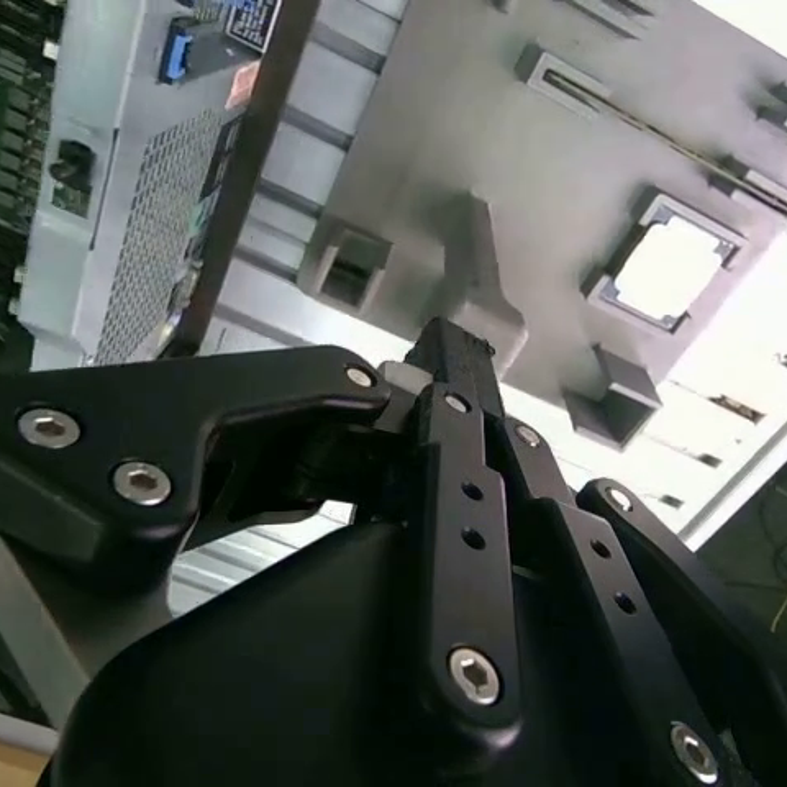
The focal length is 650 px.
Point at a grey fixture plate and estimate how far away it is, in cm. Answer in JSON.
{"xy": [453, 123], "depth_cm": 31.3}
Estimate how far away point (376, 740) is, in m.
0.06
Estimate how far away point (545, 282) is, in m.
0.35
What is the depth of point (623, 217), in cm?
33.2
